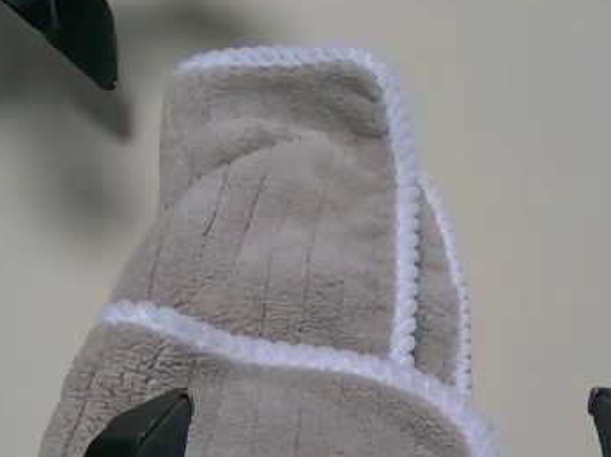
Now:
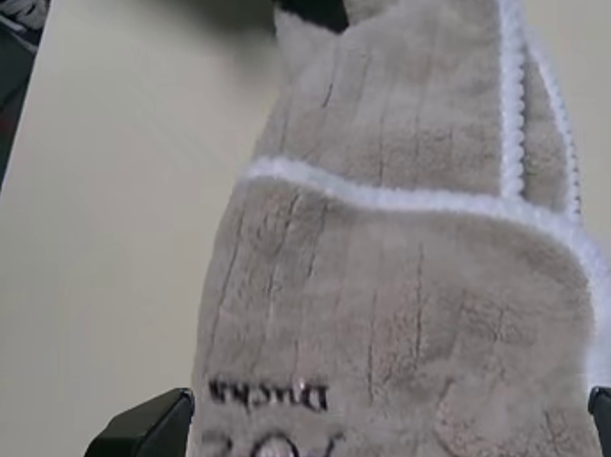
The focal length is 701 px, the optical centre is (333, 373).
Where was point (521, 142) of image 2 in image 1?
[415, 295]
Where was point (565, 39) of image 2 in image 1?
[468, 190]
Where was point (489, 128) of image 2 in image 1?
[383, 277]
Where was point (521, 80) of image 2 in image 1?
[416, 230]
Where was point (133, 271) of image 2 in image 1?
out of view
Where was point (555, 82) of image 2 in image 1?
[454, 233]
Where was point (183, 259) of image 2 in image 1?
[34, 376]
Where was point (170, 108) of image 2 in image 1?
[44, 202]
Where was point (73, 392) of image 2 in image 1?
out of view
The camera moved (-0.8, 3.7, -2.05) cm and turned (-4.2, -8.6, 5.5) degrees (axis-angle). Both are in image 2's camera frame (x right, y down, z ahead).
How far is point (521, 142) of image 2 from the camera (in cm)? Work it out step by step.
Same point in image 1: (415, 295)
Lens distortion: small
Without the rotation = (415, 295) rotated by (4.2, 8.6, -5.5) degrees = (515, 226)
Shift in y = 226 - 142 = 84 px
Pixels from centre = 226 - 373 = -147 px
Depth = (focal length * move down - pixels from centre * move ahead) / shift = (701 * 3.7 - (-147) * (-2.05)) / 84 = (2593.7 - 301.35) / 84 = 2292.35 / 84 = 27.3 cm
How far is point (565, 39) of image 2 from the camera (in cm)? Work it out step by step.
Same point in image 1: (468, 190)
Lens distortion: small
Without the rotation = (468, 190) rotated by (4.2, 8.6, -5.5) degrees = (563, 107)
Shift in y = 107 - 39 = 68 px
Pixels from centre = 107 - 373 = -266 px
Depth = (focal length * move down - pixels from centre * move ahead) / shift = (701 * 3.7 - (-266) * (-2.05)) / 68 = (2593.7 - 545.3) / 68 = 2048.4 / 68 = 30.1 cm
